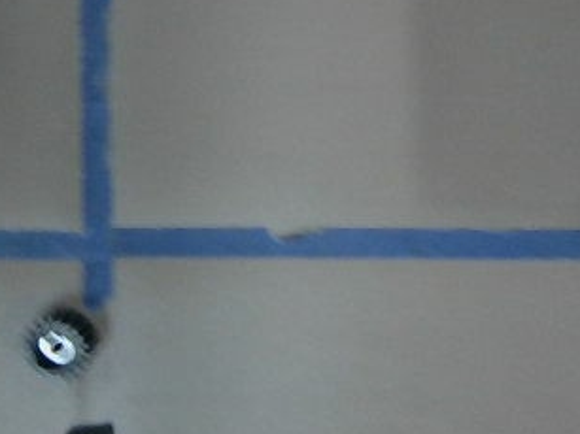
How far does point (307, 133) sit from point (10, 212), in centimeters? Around 9.8 centimeters.
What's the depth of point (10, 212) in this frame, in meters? About 0.283 meters.
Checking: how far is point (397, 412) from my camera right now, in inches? 11.4 inches or so.
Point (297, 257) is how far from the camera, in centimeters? 28.0 centimeters or so.
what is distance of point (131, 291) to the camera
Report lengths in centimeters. Maybe 28.7 centimeters.
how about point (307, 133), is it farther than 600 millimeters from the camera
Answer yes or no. No.
